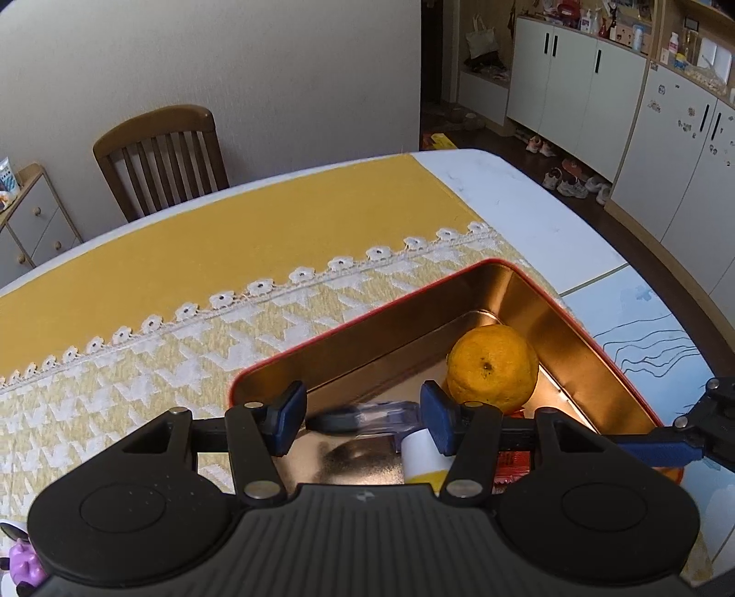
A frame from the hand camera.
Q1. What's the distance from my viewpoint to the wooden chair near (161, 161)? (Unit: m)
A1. 0.828 meters.

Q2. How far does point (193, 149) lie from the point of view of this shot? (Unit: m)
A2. 0.775 meters.

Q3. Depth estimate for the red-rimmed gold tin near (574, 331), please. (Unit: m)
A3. 0.173 meters.

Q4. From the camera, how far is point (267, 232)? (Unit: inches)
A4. 13.0 inches.

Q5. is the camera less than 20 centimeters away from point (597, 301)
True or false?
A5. False.

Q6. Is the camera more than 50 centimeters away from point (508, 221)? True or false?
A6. False.

